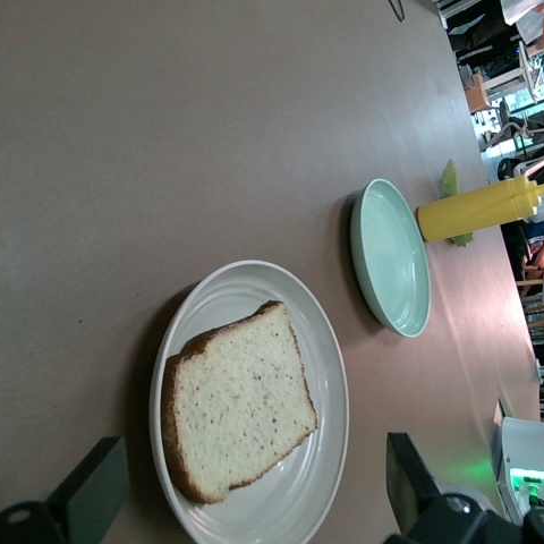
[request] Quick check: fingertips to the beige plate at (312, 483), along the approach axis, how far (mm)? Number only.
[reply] 172
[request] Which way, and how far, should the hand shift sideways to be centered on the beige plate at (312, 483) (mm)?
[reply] 30 right
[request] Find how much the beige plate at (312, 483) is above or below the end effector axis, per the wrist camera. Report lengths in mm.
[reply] 117 down
